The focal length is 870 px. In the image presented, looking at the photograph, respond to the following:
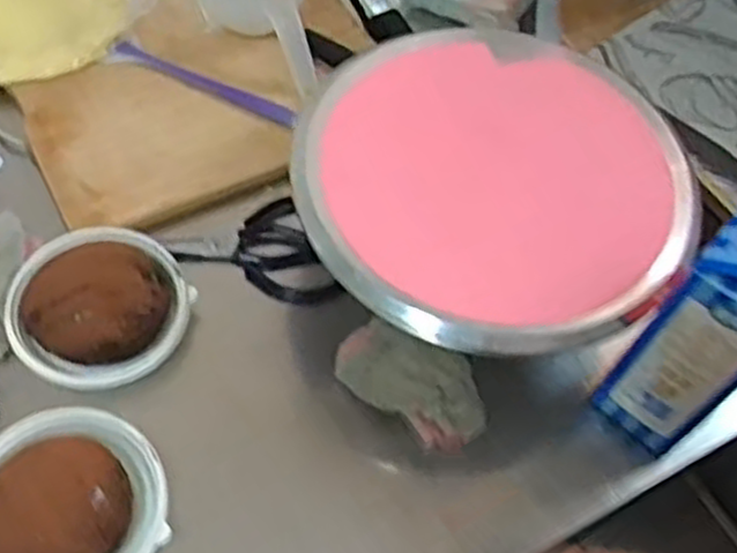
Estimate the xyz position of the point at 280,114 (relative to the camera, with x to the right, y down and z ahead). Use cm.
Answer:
(-8.0, -14.6, 78.0)

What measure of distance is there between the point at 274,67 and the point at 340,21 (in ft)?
0.342

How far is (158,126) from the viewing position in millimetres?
782

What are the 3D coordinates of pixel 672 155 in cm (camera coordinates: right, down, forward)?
(22.8, -9.1, 66.3)

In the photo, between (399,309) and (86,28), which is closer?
(399,309)

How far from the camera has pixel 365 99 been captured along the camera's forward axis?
64.7 cm

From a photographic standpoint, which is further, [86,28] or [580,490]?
[86,28]

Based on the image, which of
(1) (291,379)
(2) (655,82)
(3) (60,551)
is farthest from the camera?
(2) (655,82)

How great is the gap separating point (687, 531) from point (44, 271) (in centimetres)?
111.3

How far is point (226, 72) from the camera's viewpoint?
0.819 meters

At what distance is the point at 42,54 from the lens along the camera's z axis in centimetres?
78.7

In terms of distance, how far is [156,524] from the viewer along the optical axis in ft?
1.915

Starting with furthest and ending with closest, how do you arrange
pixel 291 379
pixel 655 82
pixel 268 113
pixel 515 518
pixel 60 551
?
pixel 655 82, pixel 268 113, pixel 291 379, pixel 515 518, pixel 60 551

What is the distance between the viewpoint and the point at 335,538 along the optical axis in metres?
0.627

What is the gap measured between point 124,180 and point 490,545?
42.5 cm

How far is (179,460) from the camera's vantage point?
0.638m

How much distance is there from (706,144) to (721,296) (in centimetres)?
35.1

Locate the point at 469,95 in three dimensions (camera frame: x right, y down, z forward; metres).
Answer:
(0.073, -0.132, 0.634)

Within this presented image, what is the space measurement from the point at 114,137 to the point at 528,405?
428 mm

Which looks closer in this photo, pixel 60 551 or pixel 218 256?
pixel 60 551

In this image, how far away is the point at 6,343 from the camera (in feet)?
2.138

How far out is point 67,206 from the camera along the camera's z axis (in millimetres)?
717

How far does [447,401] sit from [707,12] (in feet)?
1.775
